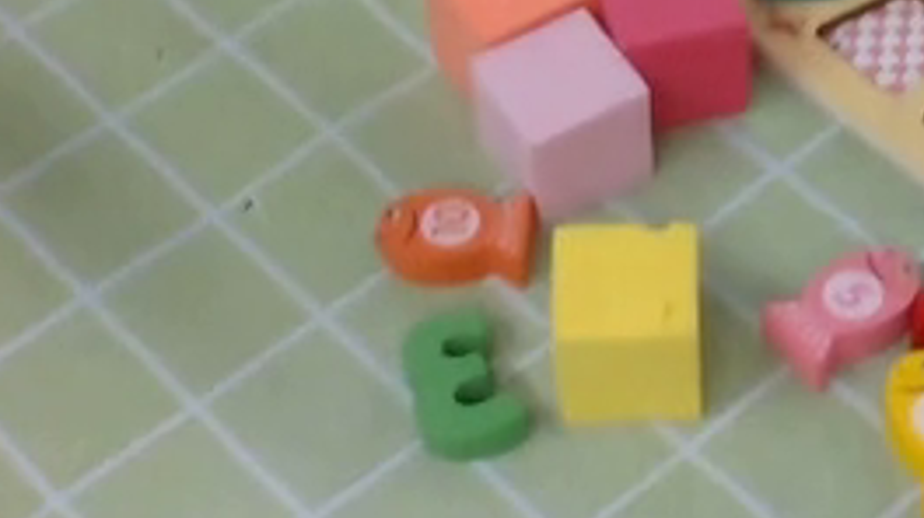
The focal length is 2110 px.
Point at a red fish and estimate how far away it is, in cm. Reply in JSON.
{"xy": [442, 239], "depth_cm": 54.1}
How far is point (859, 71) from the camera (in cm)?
58.6
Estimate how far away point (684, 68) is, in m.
0.559
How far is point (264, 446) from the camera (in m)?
0.516
